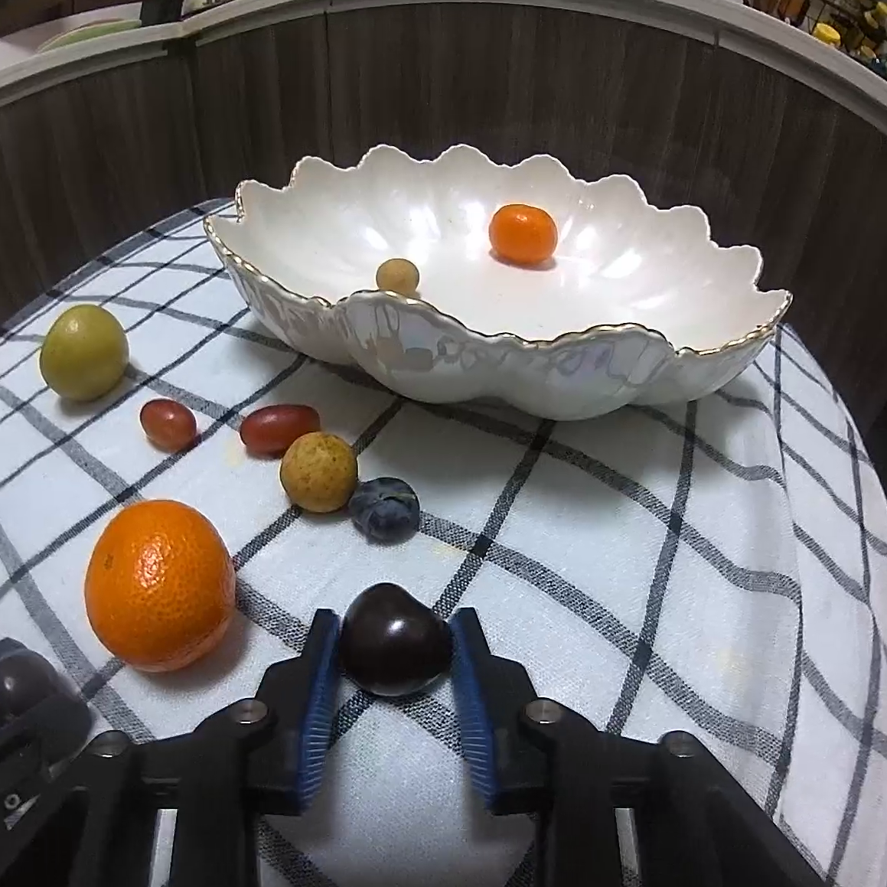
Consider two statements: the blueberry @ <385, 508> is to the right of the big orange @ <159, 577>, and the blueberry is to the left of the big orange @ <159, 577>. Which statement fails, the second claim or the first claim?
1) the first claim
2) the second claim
2) the second claim
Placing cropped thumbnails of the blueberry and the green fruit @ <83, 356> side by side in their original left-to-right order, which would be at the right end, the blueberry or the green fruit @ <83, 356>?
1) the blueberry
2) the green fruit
1) the blueberry
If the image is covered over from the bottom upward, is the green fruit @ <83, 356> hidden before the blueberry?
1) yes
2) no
2) no
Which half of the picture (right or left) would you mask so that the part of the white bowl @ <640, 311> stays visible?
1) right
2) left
2) left
